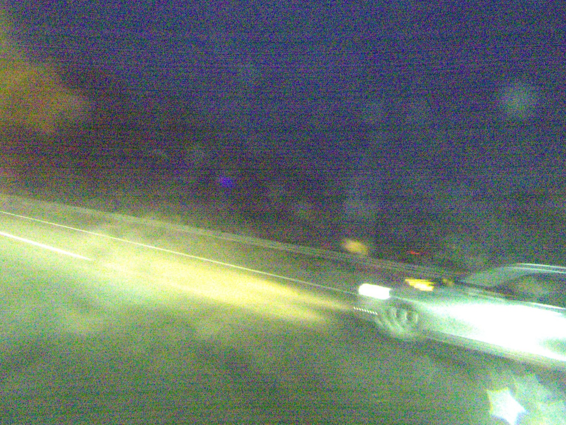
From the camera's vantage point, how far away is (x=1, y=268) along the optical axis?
21.4ft

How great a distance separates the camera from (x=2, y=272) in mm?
6234

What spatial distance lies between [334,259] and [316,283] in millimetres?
3722

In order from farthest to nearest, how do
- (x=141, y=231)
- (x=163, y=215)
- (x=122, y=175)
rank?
(x=122, y=175)
(x=163, y=215)
(x=141, y=231)

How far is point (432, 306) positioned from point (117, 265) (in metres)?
7.20

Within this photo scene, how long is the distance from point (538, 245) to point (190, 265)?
1759 inches

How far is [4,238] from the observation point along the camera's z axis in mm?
10499

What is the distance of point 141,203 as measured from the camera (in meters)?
31.4

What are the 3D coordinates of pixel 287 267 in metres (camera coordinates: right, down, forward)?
(0.16, 2.09, 13.82)

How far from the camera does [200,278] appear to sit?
8.32m

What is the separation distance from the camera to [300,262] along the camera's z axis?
14.1 m

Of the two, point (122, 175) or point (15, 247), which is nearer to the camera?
point (15, 247)

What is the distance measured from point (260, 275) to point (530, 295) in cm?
694

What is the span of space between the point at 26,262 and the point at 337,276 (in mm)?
9334

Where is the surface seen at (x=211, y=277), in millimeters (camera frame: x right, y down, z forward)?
(-1825, 1579, 8730)

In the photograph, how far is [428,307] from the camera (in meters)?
5.02

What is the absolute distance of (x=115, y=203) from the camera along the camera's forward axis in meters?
31.0

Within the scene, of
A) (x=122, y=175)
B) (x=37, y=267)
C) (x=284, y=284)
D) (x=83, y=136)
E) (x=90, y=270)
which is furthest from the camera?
(x=122, y=175)

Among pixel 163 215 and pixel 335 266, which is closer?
pixel 335 266

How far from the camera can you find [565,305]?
440 centimetres

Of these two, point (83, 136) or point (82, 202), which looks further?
point (83, 136)

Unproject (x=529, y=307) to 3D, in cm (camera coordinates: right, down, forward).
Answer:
(311, 115, 447)

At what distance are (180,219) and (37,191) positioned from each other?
3121 centimetres
